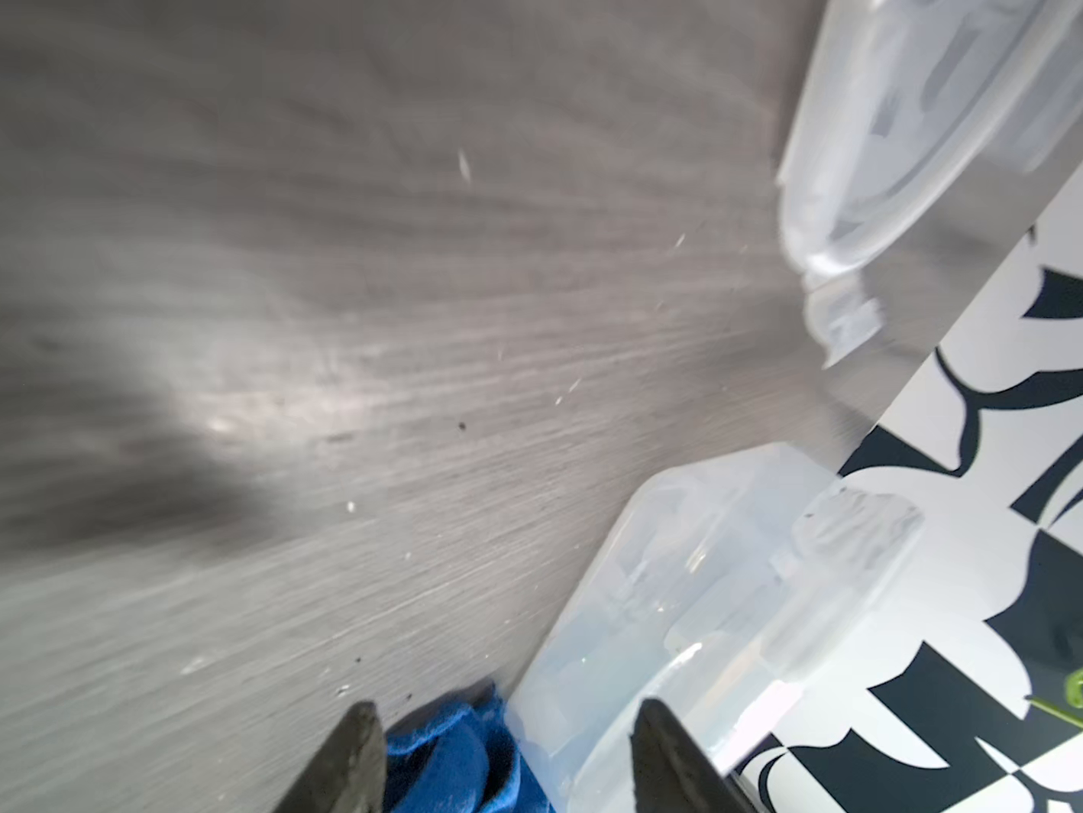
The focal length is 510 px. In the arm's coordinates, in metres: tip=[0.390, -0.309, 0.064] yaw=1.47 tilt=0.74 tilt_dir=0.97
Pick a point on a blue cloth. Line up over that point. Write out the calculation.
Blue cloth: at (451, 785)
Going straight down, the gripper lands at: (384, 567)
Gap right in the picture ≈ -0.002 m
Gap up in the picture ≈ -0.117 m
Picture right, in the arm's axes = (cos(yaw), sin(yaw)) = (cos(1.47), sin(1.47)) = (0.101, 0.995)
Picture up, in the arm's axes = (-sin(yaw), cos(yaw)) = (-0.995, 0.101)
Move = gap right × picture right + gap up × picture up = -0.002 × (0.101, 0.995) + (-0.117) × (-0.995, 0.101) = (0.116, -0.014) m
Goal = tip + move = (0.390, -0.309) + (0.116, -0.014) = (0.506, -0.323) m
Length of the move = √(0.116² + (-0.014)²) = 0.117 m
Lined up to begin with (within 0.02 m)? 0.117 ≥ 0.02, so no
